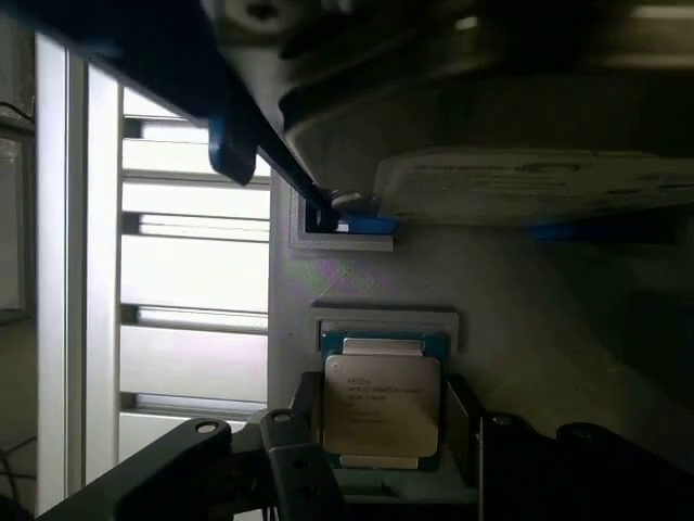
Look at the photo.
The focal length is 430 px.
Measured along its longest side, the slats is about 6.4 cm.
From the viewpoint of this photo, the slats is 18.3 cm away.
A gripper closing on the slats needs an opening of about 2.9 cm.
